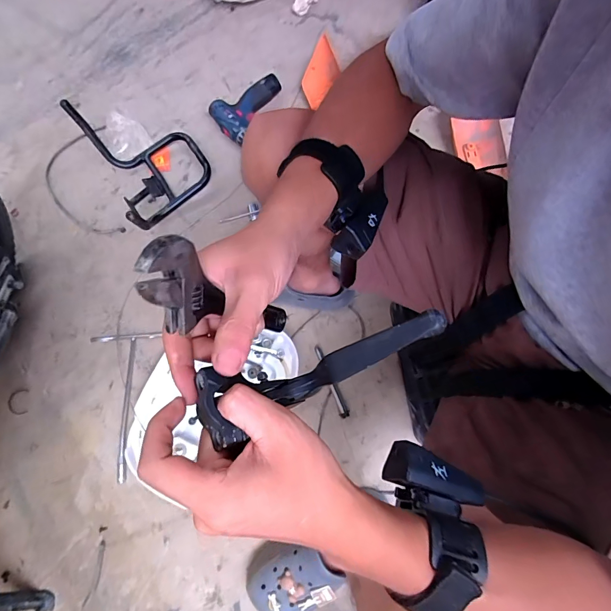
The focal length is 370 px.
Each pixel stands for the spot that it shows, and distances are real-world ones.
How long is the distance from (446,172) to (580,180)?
7.10 inches

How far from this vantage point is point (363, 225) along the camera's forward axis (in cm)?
32.9

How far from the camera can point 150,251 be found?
0.614 feet

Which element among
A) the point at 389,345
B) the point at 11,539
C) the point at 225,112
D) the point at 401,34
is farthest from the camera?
the point at 225,112

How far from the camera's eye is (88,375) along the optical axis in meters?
0.757

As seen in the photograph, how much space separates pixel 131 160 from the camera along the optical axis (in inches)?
35.26

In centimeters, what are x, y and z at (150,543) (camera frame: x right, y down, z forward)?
(-27.8, 42.7, 66.9)

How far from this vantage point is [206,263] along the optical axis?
0.245m

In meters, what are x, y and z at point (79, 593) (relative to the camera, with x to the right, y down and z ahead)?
(-0.395, 0.504, 0.652)

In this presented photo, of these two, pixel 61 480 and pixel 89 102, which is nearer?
pixel 61 480

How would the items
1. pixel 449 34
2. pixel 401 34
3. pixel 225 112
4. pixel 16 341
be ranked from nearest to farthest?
1. pixel 449 34
2. pixel 401 34
3. pixel 16 341
4. pixel 225 112

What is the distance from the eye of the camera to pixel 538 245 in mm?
298

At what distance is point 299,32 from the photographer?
41.14 inches

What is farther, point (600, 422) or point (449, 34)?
point (600, 422)

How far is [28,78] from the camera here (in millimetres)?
982

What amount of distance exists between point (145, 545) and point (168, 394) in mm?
264

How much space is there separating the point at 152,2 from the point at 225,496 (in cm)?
137.7

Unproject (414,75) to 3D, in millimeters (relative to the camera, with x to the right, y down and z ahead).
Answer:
(92, -194, 315)

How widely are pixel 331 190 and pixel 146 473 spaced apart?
0.236 metres

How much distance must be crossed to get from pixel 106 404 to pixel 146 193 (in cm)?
47.8

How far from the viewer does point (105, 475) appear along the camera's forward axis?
70.7cm

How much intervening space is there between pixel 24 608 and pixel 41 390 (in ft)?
1.191

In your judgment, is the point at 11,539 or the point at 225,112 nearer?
the point at 11,539
